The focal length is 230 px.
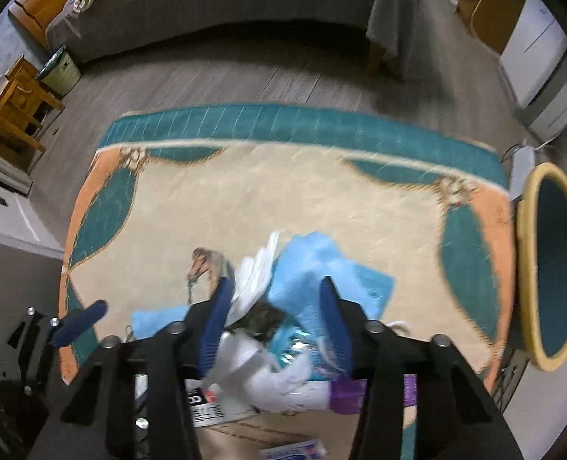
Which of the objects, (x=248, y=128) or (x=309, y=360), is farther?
(x=248, y=128)

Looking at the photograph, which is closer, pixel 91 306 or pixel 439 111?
pixel 91 306

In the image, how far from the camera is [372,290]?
15.8cm

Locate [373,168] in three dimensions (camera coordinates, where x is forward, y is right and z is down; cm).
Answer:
(18.1, 7.6, -5.1)

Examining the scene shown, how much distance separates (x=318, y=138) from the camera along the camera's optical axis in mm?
190

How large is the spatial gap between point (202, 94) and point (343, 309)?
0.645 metres

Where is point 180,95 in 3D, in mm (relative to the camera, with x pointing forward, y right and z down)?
(545, -295, -389)

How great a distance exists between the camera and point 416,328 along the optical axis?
15.1 centimetres

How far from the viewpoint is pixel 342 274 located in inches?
5.45

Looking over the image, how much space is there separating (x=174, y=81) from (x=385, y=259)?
0.761 metres

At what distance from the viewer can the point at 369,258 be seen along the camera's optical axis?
0.171 m

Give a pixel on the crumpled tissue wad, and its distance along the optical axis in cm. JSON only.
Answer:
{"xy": [267, 382], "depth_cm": 11.5}

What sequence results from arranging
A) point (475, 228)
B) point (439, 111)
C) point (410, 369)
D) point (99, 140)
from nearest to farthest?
point (410, 369) < point (475, 228) < point (439, 111) < point (99, 140)

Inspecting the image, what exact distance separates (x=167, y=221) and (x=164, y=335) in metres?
0.149

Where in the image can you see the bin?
[544, 264]

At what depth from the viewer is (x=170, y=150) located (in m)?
0.207

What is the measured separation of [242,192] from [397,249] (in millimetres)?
136

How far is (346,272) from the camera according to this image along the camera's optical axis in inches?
5.50

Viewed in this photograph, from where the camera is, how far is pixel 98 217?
0.676 ft
